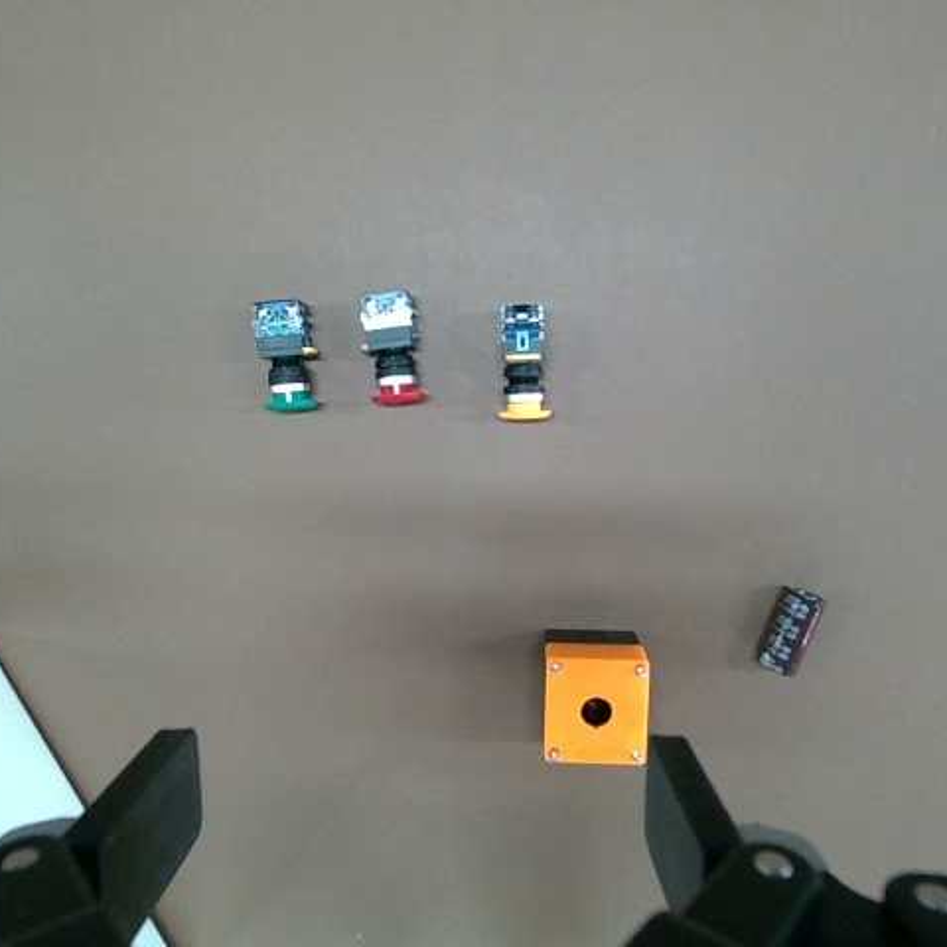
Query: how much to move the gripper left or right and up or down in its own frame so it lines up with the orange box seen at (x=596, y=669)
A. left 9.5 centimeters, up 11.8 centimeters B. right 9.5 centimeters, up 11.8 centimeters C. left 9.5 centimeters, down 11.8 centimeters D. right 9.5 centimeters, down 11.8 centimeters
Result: D
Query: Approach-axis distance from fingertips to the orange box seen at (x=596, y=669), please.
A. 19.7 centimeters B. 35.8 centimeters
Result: B
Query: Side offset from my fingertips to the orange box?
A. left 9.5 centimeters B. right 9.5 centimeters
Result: B
